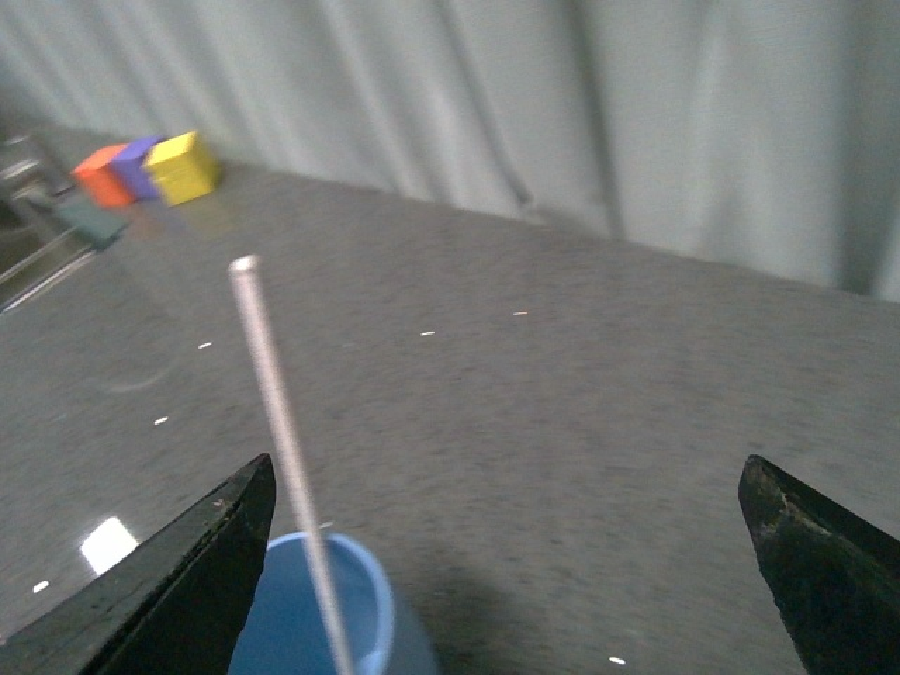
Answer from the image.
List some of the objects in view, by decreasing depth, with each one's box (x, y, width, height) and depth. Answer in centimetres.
orange block: [72, 143, 63, 65], 76.6 cm
purple block: [110, 136, 55, 64], 75.1 cm
yellow block: [143, 131, 76, 74], 72.0 cm
white curtain: [0, 0, 900, 300], 32.4 cm

